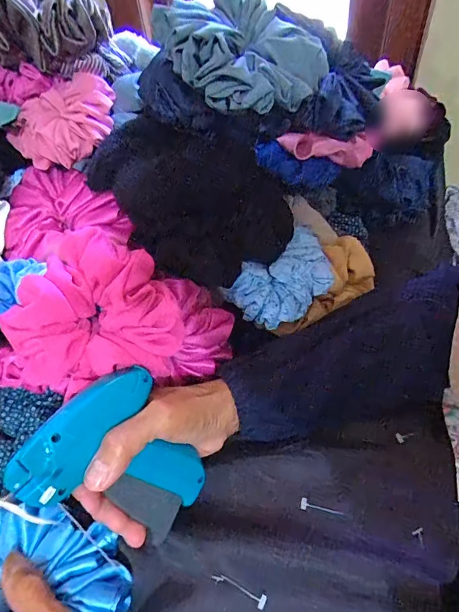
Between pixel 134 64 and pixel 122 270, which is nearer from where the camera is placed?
pixel 122 270

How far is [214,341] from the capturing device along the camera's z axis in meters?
0.336

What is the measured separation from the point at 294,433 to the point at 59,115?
34.4 centimetres

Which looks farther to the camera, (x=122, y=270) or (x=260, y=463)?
(x=260, y=463)

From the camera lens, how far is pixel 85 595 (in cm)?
26.7

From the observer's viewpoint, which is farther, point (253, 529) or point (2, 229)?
point (2, 229)

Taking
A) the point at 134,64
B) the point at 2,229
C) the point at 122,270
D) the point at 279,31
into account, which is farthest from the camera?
the point at 134,64

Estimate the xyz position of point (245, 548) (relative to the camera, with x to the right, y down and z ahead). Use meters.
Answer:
(0.011, 0.171, 0.293)

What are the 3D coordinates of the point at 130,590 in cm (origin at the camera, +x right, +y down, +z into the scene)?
(-6.8, 19.4, 28.3)

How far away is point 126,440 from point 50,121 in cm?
28.2

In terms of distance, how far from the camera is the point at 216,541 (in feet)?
0.966

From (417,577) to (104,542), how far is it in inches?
8.40

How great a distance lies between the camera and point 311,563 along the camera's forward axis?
11.30 inches

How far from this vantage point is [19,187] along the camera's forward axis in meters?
0.372

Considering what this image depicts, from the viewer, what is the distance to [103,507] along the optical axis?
0.887 feet

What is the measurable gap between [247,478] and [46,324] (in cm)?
19.0

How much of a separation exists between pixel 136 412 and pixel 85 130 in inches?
9.80

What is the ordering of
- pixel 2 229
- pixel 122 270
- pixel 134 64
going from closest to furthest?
1. pixel 122 270
2. pixel 2 229
3. pixel 134 64

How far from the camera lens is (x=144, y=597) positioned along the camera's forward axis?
0.921ft

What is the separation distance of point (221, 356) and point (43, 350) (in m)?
0.145

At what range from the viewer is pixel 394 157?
0.442m

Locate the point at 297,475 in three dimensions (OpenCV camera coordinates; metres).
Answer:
(0.054, 0.133, 0.328)

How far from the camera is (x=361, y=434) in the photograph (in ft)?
1.113
